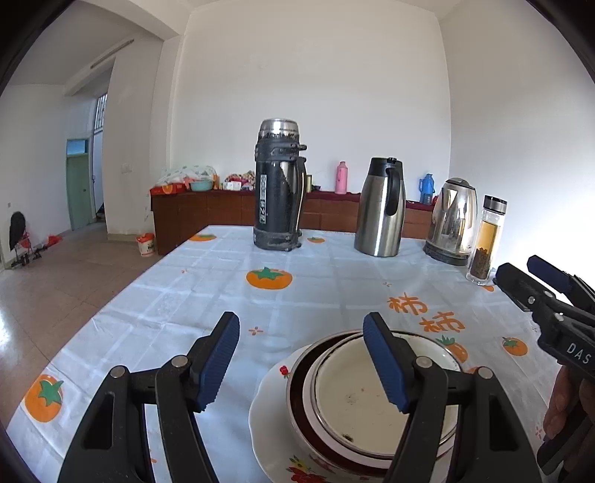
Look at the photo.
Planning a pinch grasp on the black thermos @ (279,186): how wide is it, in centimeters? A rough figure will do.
Around 13 cm, I'd say.

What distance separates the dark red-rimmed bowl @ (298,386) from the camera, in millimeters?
I'd say 126 mm.

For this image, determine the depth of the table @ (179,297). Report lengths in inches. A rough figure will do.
Somewhere near 14 in.

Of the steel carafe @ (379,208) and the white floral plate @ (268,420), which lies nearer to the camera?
Pretty sure it's the white floral plate.

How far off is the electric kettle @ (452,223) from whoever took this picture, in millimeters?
I'd say 548 mm.

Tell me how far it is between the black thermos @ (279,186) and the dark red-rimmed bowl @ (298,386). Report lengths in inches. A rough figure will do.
Straight line: 19 in.

